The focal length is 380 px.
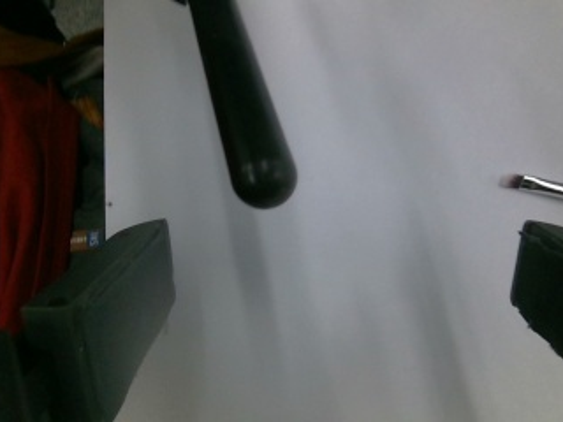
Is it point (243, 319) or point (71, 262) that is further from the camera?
point (71, 262)

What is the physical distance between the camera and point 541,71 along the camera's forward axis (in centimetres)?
15.6

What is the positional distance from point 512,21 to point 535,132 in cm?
5.3

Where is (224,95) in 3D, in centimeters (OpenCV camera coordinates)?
(-1.4, -2.8, 9.3)

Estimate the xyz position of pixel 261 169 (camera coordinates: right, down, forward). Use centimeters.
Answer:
(-0.4, -0.9, 8.3)

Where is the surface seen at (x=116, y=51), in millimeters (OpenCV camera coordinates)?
(-82, -80, 196)

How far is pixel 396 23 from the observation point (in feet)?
0.57

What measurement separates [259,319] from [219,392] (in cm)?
3.3

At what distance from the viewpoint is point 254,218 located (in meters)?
0.17

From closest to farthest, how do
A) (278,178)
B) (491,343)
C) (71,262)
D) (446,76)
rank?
(278,178), (491,343), (446,76), (71,262)

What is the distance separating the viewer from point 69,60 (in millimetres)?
345

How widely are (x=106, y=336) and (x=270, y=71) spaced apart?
145 mm

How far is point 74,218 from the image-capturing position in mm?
255

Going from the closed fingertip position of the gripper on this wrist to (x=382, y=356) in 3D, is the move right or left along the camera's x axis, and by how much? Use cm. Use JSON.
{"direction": "right", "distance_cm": 2.3}

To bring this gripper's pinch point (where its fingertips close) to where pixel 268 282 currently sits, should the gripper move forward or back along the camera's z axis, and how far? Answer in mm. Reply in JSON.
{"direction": "forward", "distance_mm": 48}

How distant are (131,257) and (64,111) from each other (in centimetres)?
24.8

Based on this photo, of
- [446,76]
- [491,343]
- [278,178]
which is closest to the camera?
[278,178]

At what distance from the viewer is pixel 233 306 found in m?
0.16

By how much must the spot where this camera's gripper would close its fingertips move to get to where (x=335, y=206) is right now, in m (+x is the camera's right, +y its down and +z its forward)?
(0.006, -0.008, 0.050)

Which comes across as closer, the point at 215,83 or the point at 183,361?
the point at 215,83

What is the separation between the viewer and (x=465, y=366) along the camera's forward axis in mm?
140

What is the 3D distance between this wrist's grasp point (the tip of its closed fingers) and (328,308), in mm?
54

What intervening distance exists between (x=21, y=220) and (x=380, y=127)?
200 millimetres

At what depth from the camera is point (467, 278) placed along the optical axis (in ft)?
0.48

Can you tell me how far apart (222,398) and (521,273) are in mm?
120

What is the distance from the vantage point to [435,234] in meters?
0.15

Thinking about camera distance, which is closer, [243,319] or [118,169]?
[243,319]
